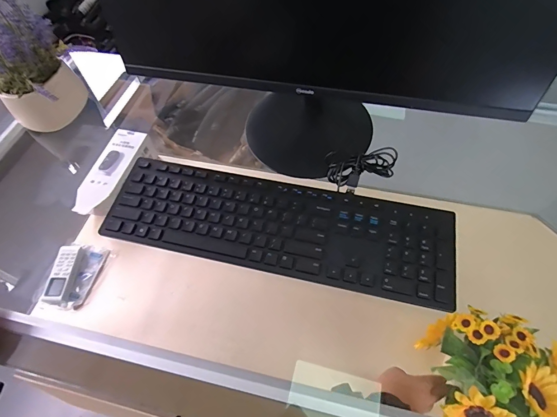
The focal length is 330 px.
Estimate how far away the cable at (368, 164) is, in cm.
46.0
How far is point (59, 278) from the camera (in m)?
0.713
